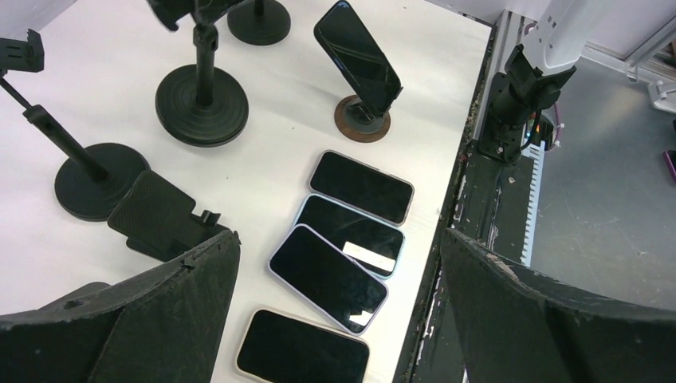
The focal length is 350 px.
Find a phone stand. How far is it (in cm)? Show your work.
Location: (259, 19)
Edge pixels: (227, 22), (290, 22)
Span in the image = 290 - 227 = 63 px
Real span ≈ 11.1 cm
Depth = focal length * real span / span in the image = 350 * 11.1 / 63 = 61.7 cm
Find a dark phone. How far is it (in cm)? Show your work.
Location: (348, 181)
Edge pixels: (316, 167), (407, 206)
Span in the image = sqrt((407 - 316)^2 + (206 - 167)^2) = 99 px
Real span ≈ 14.5 cm
Depth = focal length * real span / span in the image = 350 * 14.5 / 99 = 51.3 cm
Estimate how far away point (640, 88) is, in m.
0.713
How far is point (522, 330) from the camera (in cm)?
8.1
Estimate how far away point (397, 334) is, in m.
0.436
